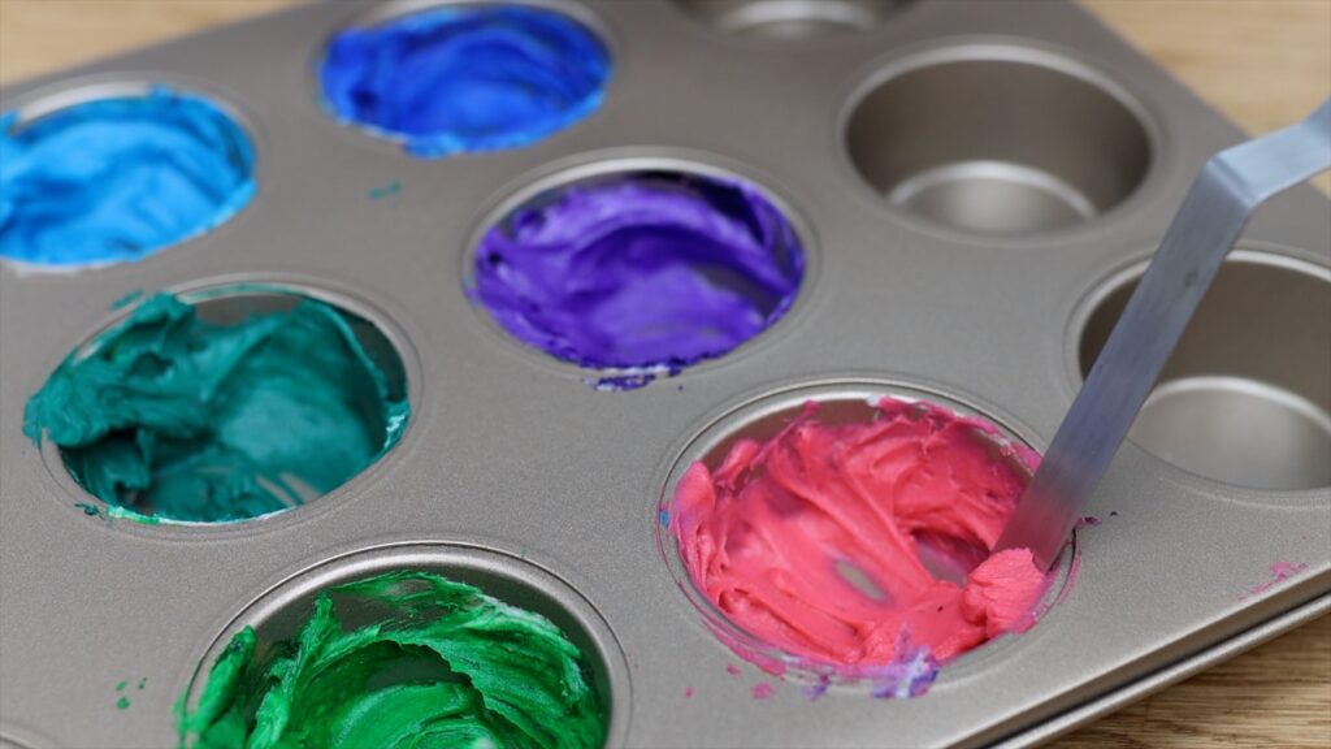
In the comparison between the surface at <770, 9> and the teal frosting at pixel <219, 412>, the closer to the camera is the teal frosting at pixel <219, 412>.
The straight-line distance between the muffin tin cup at pixel <836, 412> and the teal frosting at pixel <219, 412> is 11.8cm.
The distance between the camera and the muffin tin cup at pixel <836, 412> comes out to 35.7cm.
As far as I can tell, the surface at <1270, 384> is 39.9cm from the camera.
The distance between the camera and the surface at <1106, 56> comes out to 43.1cm.
